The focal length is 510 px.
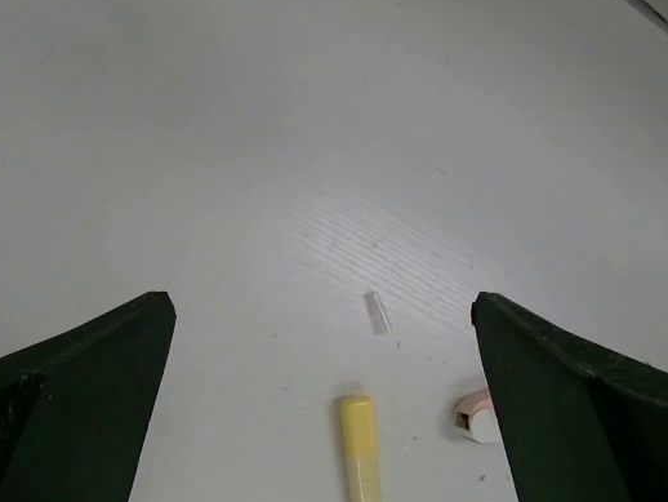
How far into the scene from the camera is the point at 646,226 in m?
0.485

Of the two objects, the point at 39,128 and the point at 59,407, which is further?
the point at 39,128

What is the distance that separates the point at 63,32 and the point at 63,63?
0.072ft

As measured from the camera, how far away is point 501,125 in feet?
1.453

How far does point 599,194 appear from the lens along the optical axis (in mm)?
470

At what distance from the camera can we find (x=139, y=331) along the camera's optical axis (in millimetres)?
128

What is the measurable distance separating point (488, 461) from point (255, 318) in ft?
0.733

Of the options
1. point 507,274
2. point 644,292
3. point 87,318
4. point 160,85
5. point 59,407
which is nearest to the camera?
point 59,407

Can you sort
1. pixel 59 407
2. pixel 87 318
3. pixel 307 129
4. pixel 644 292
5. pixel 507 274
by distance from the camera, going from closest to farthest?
pixel 59 407, pixel 87 318, pixel 307 129, pixel 507 274, pixel 644 292

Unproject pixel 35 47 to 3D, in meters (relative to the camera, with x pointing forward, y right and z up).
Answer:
(0.333, -0.198, 0.135)

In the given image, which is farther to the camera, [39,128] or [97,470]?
[39,128]

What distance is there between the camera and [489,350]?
0.453 feet

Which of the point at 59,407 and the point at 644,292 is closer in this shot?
the point at 59,407

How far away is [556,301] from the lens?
442mm

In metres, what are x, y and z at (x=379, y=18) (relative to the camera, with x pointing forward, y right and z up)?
(0.416, 0.038, 0.193)

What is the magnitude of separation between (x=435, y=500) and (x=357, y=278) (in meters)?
0.183

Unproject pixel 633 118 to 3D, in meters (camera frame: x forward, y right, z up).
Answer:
(0.493, 0.299, 0.133)

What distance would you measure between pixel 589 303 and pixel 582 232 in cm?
6.5

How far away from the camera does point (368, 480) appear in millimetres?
363

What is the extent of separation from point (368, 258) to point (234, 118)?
145mm

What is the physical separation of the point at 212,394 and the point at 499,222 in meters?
0.271

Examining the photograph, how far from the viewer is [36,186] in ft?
1.069

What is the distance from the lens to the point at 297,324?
370 millimetres
